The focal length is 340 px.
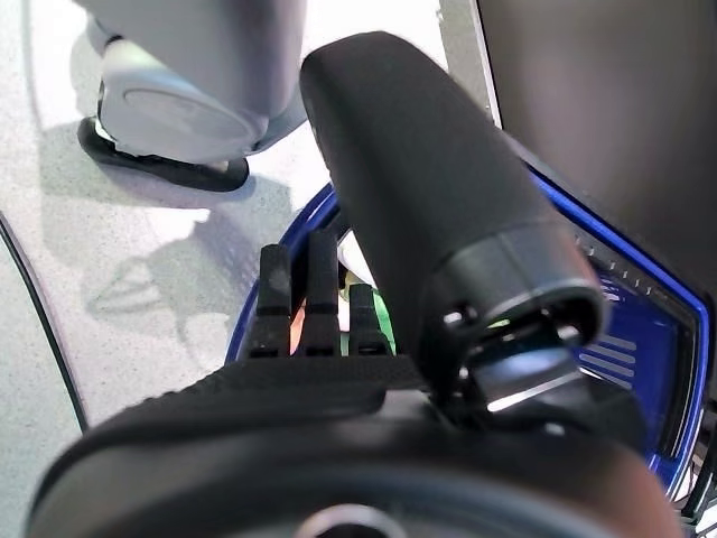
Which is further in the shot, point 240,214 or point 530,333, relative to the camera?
point 240,214

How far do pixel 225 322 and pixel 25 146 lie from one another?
0.327 m

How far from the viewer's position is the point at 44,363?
442mm

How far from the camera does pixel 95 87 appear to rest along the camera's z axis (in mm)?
421

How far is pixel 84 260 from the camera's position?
0.448 meters

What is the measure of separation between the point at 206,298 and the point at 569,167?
0.584m

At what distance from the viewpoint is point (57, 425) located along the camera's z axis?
454 mm

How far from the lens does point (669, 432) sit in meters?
0.347

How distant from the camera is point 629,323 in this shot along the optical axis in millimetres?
385

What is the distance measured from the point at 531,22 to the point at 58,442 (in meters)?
0.889

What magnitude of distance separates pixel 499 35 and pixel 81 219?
68.2cm

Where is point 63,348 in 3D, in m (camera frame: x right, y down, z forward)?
(-0.386, 0.112, 0.449)

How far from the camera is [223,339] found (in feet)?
1.693

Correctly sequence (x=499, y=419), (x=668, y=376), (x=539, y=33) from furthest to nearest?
(x=539, y=33) > (x=668, y=376) > (x=499, y=419)

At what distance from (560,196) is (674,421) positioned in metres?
0.292

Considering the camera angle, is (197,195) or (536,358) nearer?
(536,358)

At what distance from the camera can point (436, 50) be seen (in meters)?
0.542

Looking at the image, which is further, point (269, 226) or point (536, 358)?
point (269, 226)

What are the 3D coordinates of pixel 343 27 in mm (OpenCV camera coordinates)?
(-16, -343, 493)

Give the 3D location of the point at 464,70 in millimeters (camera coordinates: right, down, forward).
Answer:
(182, -321, 564)

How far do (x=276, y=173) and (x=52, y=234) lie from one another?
29.6 cm

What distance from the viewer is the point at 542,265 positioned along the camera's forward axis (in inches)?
1.92

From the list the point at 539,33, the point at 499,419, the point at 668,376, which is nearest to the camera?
the point at 499,419
